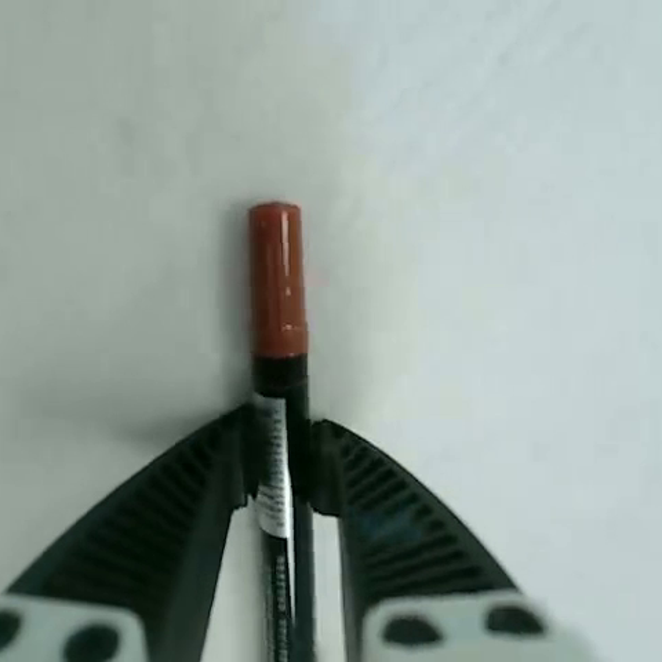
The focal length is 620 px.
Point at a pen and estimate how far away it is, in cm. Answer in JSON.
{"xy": [275, 283], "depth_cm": 13.1}
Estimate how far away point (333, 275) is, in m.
0.15
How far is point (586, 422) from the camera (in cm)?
16.9
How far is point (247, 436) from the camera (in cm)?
13.7
